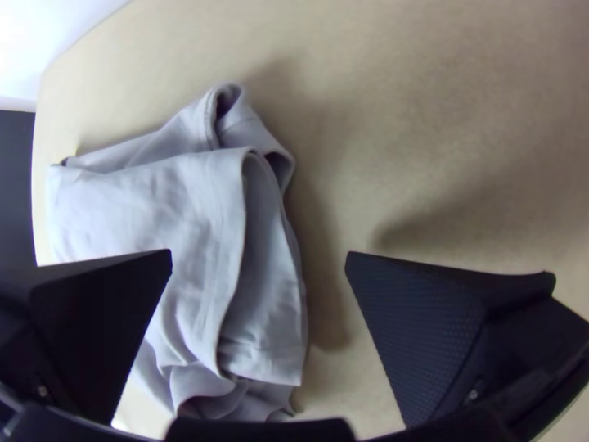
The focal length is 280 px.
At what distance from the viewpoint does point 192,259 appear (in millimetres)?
125

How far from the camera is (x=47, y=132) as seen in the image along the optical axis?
1.052 ft

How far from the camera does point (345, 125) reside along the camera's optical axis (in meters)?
0.120

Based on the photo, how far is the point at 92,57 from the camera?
224 millimetres

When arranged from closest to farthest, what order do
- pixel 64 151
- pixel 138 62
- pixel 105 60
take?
pixel 138 62 < pixel 105 60 < pixel 64 151

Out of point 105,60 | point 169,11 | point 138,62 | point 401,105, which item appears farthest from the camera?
point 105,60

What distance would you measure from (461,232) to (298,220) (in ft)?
0.252

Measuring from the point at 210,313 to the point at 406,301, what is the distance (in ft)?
0.302

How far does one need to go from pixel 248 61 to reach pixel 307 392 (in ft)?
0.648

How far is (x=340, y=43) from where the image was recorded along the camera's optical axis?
0.113m

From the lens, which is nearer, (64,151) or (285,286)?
(285,286)

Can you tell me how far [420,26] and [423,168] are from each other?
0.213 ft

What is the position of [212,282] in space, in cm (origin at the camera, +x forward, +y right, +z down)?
(12.7, -3.8, 3.0)

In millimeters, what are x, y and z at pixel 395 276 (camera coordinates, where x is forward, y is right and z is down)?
(79, 30, 17)

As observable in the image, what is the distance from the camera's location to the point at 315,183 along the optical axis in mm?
131

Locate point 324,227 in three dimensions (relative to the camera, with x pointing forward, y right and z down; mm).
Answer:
(132, 14, 3)

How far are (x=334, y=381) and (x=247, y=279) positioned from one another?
0.081 meters

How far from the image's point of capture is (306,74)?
0.124 metres

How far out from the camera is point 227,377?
4.96 inches

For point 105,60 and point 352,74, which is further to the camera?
point 105,60

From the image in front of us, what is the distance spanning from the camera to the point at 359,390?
0.444ft

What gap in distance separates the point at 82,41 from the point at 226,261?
379 millimetres

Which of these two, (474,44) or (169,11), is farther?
(169,11)
